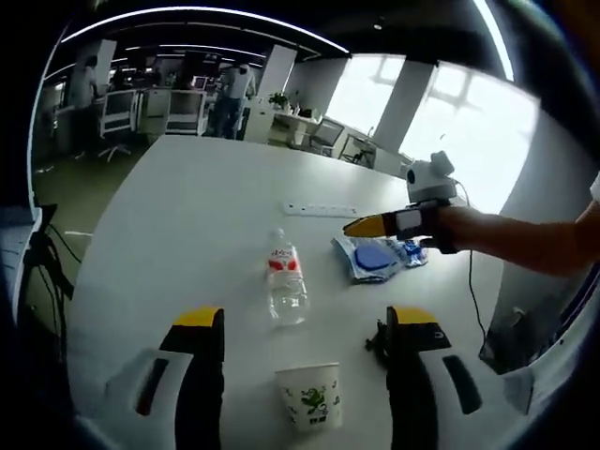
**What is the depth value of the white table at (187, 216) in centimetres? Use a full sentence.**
The white table at (187, 216) lies at roughly 35.7 cm from the camera.

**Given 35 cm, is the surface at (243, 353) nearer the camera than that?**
yes

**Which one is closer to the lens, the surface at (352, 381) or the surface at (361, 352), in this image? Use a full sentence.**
Between the surface at (352, 381) and the surface at (361, 352), the one more in the foreground is the surface at (352, 381).

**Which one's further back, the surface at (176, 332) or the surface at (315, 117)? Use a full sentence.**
Comparing how far the surface at (176, 332) and the surface at (315, 117) are from the camera, the farther is the surface at (315, 117).

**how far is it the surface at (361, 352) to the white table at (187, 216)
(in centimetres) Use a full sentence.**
In the real scene, the surface at (361, 352) and the white table at (187, 216) are separated by 40.8 cm, point to point.

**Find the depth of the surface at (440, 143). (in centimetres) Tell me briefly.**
The camera depth at the surface at (440, 143) is 205.3 cm.

